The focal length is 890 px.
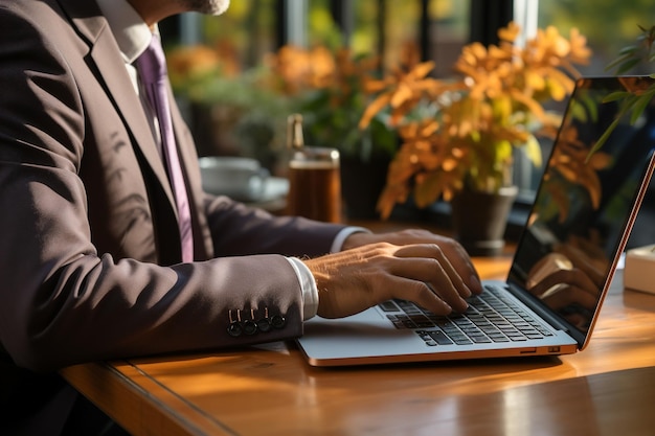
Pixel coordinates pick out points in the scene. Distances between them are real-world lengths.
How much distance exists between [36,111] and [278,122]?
1.52 meters

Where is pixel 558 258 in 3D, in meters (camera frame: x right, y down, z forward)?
(0.33, 0.06, 1.28)

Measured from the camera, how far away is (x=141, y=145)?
1.30m

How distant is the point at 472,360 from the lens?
1.01 meters

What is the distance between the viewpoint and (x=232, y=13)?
168 inches

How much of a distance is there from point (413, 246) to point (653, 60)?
0.38 m

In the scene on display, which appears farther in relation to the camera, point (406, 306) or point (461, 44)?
point (461, 44)

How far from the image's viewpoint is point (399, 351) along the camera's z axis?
0.99 m

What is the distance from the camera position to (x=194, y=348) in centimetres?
103

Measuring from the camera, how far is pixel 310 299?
3.56ft

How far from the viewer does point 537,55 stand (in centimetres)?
173

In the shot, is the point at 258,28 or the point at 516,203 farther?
the point at 258,28

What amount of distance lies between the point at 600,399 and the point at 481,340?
0.17 m

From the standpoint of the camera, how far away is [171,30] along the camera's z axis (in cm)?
484

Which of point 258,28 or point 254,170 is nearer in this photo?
point 254,170

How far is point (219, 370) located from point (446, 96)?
102 centimetres

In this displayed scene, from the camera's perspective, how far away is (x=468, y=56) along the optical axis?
1734 mm

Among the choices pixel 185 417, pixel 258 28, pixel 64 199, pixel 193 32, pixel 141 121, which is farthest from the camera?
pixel 193 32

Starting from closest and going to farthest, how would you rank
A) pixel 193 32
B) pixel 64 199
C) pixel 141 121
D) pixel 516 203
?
pixel 64 199 → pixel 141 121 → pixel 516 203 → pixel 193 32

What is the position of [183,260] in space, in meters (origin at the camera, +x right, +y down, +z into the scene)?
(-0.23, 0.07, 1.42)

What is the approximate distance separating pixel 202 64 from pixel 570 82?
2420mm

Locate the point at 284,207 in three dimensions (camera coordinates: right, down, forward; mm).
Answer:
(-110, -27, 2242)

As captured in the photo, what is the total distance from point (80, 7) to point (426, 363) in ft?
2.38
